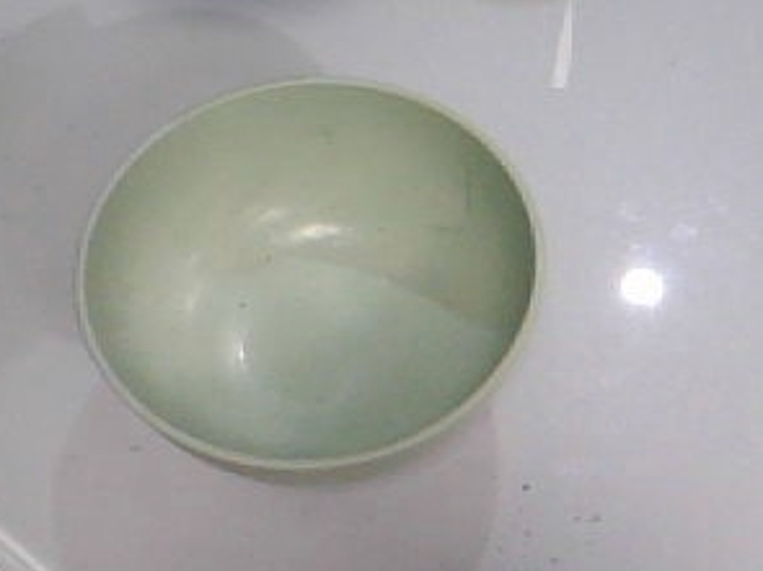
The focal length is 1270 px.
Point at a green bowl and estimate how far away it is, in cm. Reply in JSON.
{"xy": [309, 262], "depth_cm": 41.1}
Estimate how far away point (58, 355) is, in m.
0.415
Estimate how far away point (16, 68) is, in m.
0.474
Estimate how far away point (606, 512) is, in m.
0.392
